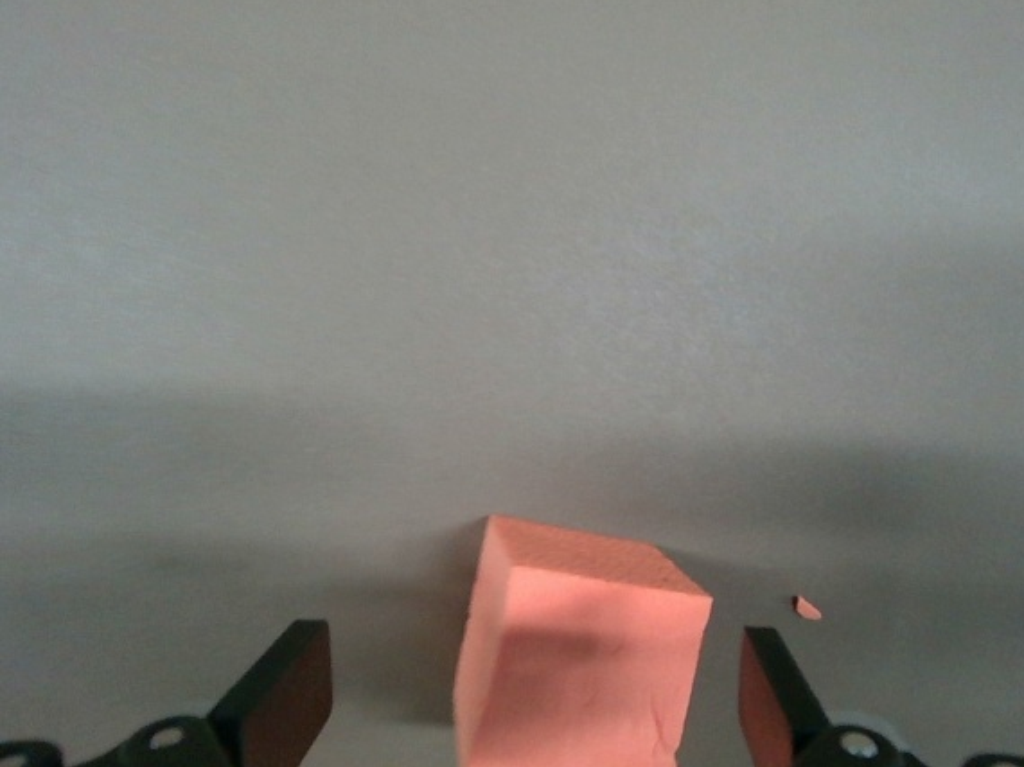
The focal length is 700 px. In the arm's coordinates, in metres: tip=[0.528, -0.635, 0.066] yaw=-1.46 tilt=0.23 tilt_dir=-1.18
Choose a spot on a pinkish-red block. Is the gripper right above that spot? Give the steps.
Pinkish-red block: at (584, 624)
Where the gripper would land: (531, 653)
Offset right in the picture ~ 0.013 m
Offset up in the picture ~ 0.007 m
Picture right, in the arm's axes = (cos(yaw), sin(yaw)) = (cos(-1.46), sin(-1.46)) = (0.111, -0.994)
Picture up, in the arm's axes = (-sin(yaw), cos(yaw)) = (0.994, 0.111)
Move = offset right * picture right + offset up * picture up = 0.013 * (0.111, -0.994) + 0.007 * (0.994, 0.111) = (0.008, -0.012) m
New position = tip + move = (0.528, -0.635) + (0.008, -0.012) = (0.536, -0.647) m
Distance to move = sqrt(0.008**2 + (-0.012)**2) = 0.014 m
Lined up (within 0.02 m)? 0.014 < 0.02, so yes
